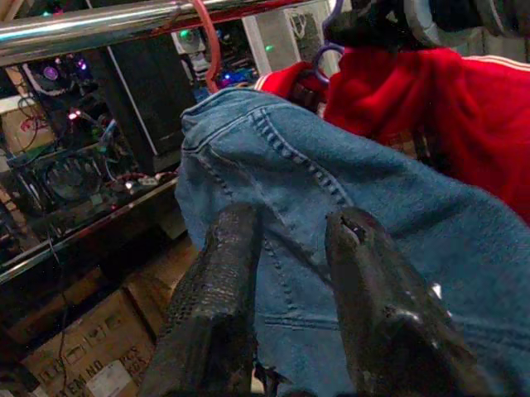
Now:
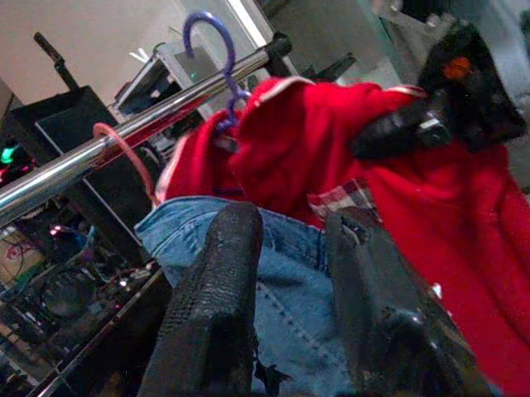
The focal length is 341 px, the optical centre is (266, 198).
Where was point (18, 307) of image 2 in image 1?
[23, 176]
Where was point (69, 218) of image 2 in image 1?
[90, 107]
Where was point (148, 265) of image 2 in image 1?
[158, 176]
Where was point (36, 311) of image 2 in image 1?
[39, 186]
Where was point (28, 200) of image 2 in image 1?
[83, 37]
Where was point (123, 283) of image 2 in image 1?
[129, 185]
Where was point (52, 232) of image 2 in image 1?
[71, 116]
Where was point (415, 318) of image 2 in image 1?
on the gripper
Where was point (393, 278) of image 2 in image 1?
on the gripper
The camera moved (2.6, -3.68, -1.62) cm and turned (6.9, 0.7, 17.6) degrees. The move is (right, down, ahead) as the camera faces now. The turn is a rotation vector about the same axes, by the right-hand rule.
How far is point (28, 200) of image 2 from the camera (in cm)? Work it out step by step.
Same point in image 1: (83, 37)
Lens distortion: small
Corrected for the turn = (83, 37) rotated by (-6.9, -0.7, -17.6) degrees = (52, 143)
Parallax in y = 143 - 200 = -57 px
Pixels from centre = 143 - 198 = -55 px
Depth = (focal length · move down - pixels from centre · move ahead) / parallax = (341 · (-3.68) - (-55) · (-1.62)) / (-57) = (-1254.88 - 89.1) / (-57) = -1343.98 / (-57) = 23.6 cm
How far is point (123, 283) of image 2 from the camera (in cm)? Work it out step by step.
Same point in image 1: (129, 185)
Lens distortion: small
Corrected for the turn = (129, 185) rotated by (-6.9, -0.7, -17.6) degrees = (132, 269)
Parallax in y = 269 - 283 = -14 px
Pixels from centre = 269 - 198 = 71 px
Depth = (focal length · move down - pixels from centre · move ahead) / parallax = (341 · (-3.68) - 71 · (-1.62)) / (-14) = (-1254.88 - (-115.02)) / (-14) = -1139.86 / (-14) = 81.4 cm
